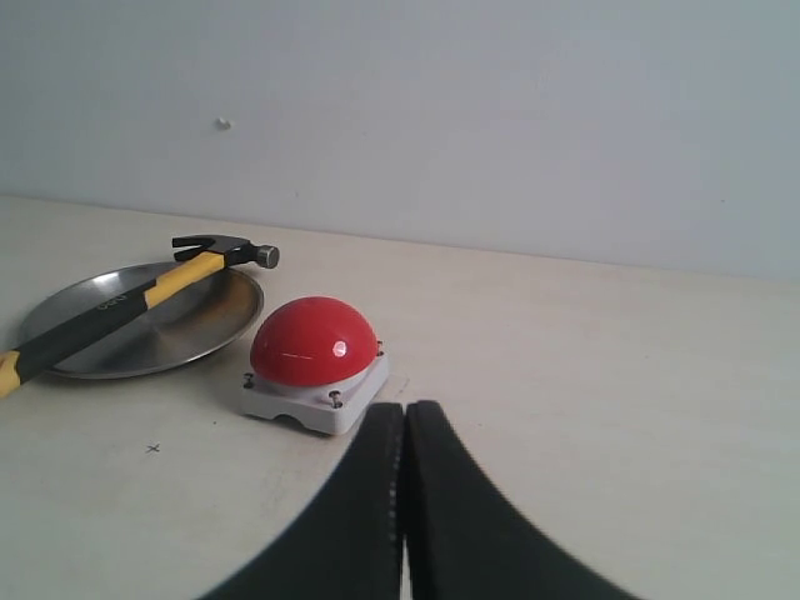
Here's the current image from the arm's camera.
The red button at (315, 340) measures 8.8 cm across.
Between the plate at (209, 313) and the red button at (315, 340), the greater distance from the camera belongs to the plate.
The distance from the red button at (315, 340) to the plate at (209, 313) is 20.9 cm.
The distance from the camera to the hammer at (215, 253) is 60.4 cm.
